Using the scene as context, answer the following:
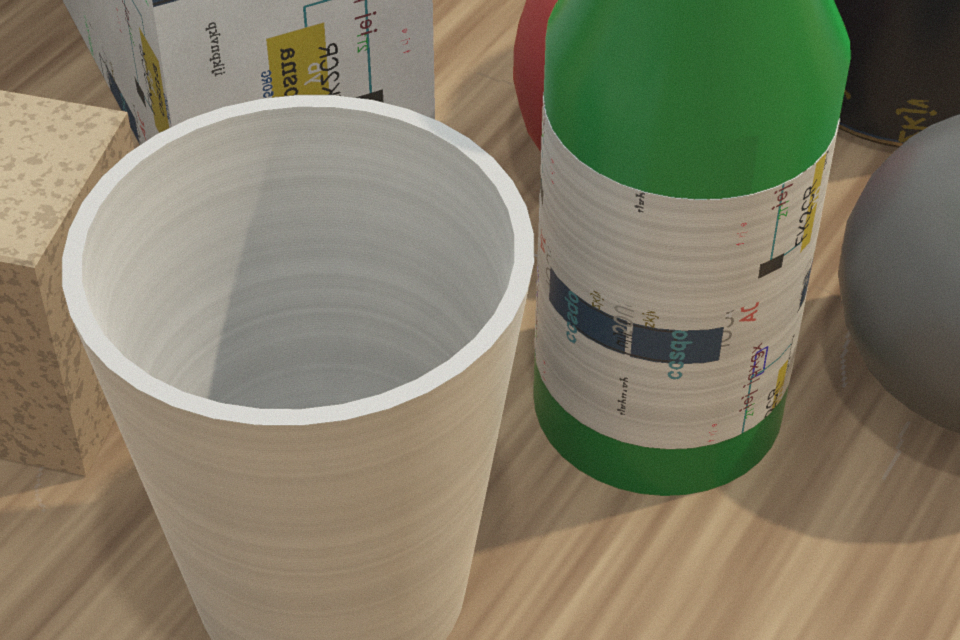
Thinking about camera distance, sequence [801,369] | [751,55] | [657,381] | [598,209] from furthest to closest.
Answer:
[801,369] > [657,381] > [598,209] > [751,55]

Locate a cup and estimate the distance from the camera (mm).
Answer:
(305, 314), 339 mm

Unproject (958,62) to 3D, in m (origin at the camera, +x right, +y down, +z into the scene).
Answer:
(0.109, -0.059, 0.415)

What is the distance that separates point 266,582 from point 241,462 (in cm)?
3.7

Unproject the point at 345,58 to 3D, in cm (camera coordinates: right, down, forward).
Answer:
(-3.0, -5.8, 40.2)

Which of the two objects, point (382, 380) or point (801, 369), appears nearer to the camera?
point (382, 380)

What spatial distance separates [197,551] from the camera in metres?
0.304

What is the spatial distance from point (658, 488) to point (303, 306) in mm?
82

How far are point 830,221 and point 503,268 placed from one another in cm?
14.8

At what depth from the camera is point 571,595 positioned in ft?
1.151

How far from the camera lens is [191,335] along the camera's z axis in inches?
12.89

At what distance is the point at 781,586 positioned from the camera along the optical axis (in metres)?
0.352

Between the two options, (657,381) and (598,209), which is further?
(657,381)

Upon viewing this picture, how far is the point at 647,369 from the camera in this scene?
0.341 meters

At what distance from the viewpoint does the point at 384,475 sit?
0.278 meters

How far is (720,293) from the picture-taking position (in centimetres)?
32.6

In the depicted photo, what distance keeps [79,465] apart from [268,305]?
62 millimetres

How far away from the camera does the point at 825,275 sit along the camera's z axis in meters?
0.410
